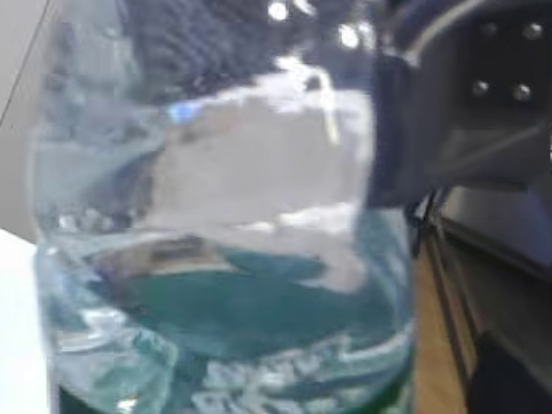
The spot at column 522, row 227 or the spot at column 5, row 267, farther from camera?
The spot at column 522, row 227 is further away.

Given the spot at column 547, row 389 and the spot at column 528, row 260, return the one farther from the camera.
The spot at column 528, row 260 is deeper.

How far away from the viewer does the spot at column 499, row 305 sit? Round it.
13ft, roughly.

distance from camera to the spot at column 470, row 235? Round it.
About 14ft.

